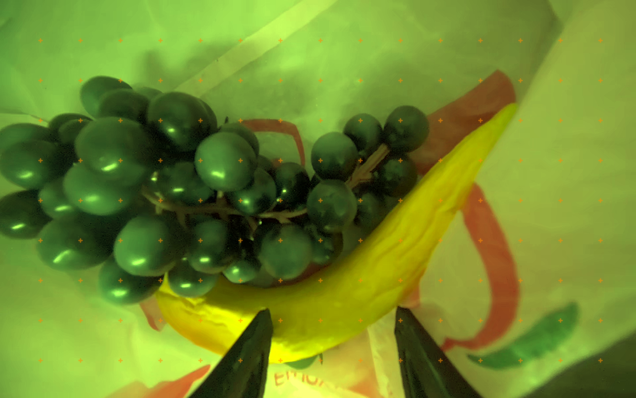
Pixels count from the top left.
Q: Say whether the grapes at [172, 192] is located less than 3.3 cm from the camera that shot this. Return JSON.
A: {"result": false}
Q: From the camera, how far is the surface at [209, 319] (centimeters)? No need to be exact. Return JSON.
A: {"result_cm": 10}
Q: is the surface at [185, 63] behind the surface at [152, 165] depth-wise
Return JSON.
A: {"result": true}
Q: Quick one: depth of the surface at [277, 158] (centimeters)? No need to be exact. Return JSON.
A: {"result_cm": 12}
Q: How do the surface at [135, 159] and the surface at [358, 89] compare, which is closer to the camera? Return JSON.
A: {"result": "surface at [135, 159]"}
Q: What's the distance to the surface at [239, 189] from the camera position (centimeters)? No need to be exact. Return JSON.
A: {"result_cm": 8}
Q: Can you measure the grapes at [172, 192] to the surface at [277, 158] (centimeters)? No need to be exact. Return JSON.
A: {"result_cm": 5}
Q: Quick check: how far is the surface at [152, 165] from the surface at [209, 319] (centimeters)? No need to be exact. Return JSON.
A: {"result_cm": 7}
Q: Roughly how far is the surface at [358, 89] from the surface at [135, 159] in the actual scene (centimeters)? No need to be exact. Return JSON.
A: {"result_cm": 9}
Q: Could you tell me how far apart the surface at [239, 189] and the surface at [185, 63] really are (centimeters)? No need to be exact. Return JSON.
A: {"result_cm": 8}
